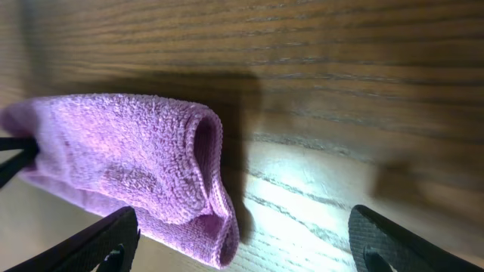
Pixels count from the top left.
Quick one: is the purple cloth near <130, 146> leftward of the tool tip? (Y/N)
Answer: Y.
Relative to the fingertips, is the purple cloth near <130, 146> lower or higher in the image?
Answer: Higher.
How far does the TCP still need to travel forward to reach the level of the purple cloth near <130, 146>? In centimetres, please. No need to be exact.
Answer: 6 centimetres forward.
